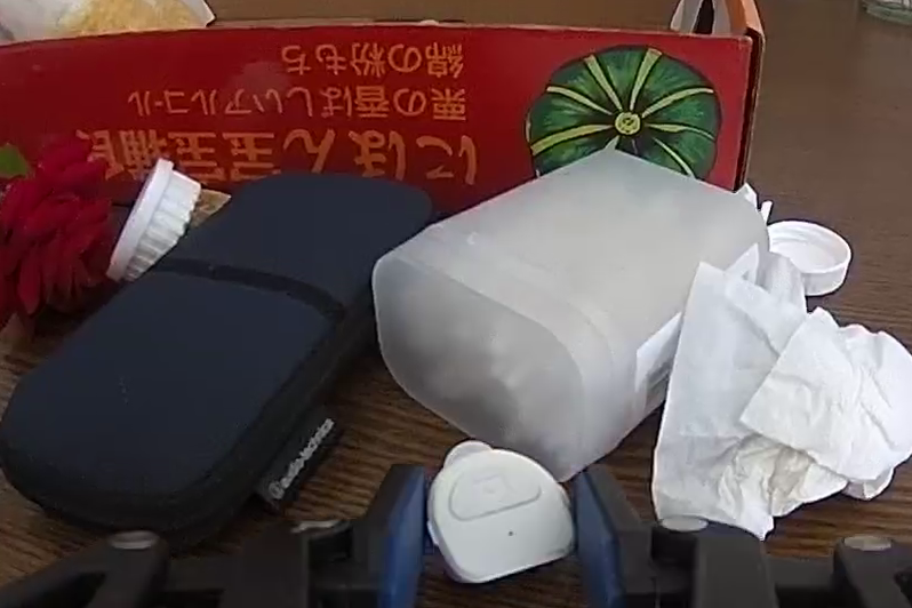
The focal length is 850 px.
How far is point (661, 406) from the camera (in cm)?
20.9
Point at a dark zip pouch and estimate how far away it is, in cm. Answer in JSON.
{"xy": [177, 405], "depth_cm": 17.0}
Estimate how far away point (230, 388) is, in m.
0.18
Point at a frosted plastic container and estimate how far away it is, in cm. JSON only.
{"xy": [533, 317], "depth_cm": 17.9}
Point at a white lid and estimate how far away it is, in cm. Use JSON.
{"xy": [818, 249], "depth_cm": 25.8}
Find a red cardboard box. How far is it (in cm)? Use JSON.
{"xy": [456, 54], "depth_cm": 25.0}
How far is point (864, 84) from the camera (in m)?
0.41
